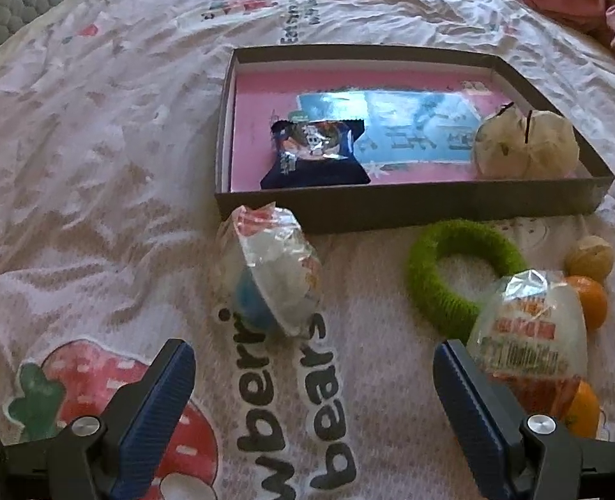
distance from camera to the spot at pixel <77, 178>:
26.3 centimetres.
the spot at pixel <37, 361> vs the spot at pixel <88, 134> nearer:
The spot at pixel <37, 361>.
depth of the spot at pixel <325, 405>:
17.0 centimetres.
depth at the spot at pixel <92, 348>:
16.8 centimetres.
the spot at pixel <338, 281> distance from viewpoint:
22.0 centimetres.
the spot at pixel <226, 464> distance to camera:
14.8 centimetres.
